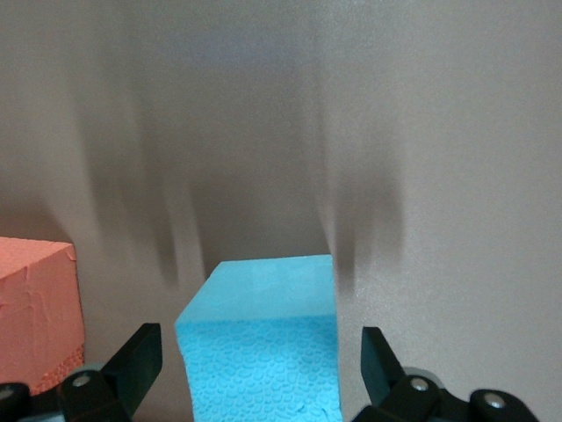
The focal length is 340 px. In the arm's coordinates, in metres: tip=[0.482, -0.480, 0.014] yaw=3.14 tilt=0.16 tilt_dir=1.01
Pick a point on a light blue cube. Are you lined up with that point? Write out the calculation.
Light blue cube: pixel (260, 342)
Going straight down, the gripper lands at: (262, 343)
Error right in the image ≈ 0.006 m
Error up in the image ≈ 0.028 m
Image right, in the arm's axes = (cos(yaw), sin(yaw)) = (cos(3.14), sin(3.14)) = (-1.000, 0.002)
Image up, in the arm's axes = (-sin(yaw), cos(yaw)) = (-0.002, -1.000)
Move = error right × image right + error up × image up = 0.006 × (-1.000, 0.002) + 0.028 × (-0.002, -1.000) = (-0.006, -0.028) m
Goal = tip + move = (0.482, -0.480) + (-0.006, -0.028) = (0.476, -0.508) m
Length of the move = √((-0.006)² + (-0.028)²) = 0.029 m
Lined up (within 0.02 m)? 0.029 ≥ 0.02, so no
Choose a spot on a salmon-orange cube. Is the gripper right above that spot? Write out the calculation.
Salmon-orange cube: pixel (35, 308)
Going straight down, the gripper lands at: (262, 343)
Error right in the image ≈ -0.111 m
Error up in the image ≈ 0.019 m
Image right, in the arm's axes = (cos(yaw), sin(yaw)) = (cos(3.14), sin(3.14)) = (-1.000, 0.002)
Image up, in the arm's axes = (-sin(yaw), cos(yaw)) = (-0.002, -1.000)
Move = error right × image right + error up × image up = -0.111 × (-1.000, 0.002) + 0.019 × (-0.002, -1.000) = (0.111, -0.019) m
Goal = tip + move = (0.482, -0.480) + (0.111, -0.019) = (0.593, -0.499) m
Length of the move = √(0.111² + (-0.019)²) = 0.113 m
Lined up (within 0.02 m)? 0.113 ≥ 0.02, so no
